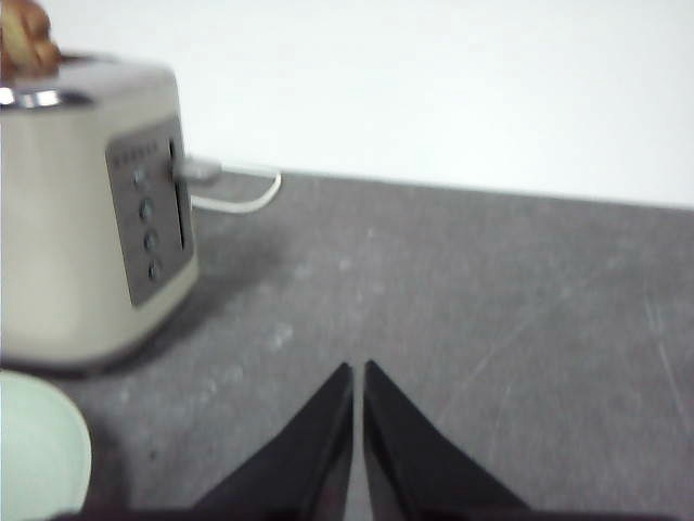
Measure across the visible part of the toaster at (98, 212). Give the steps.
Actual size ≈ 20.1 cm
Opposite edges: (97, 57), (100, 363)
Size in pixels = sqrt((100 - 97)^2 + (363 - 57)^2) = 306 px
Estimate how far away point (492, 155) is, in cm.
68.8
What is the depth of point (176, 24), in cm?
67.1
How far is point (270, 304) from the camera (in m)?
0.41
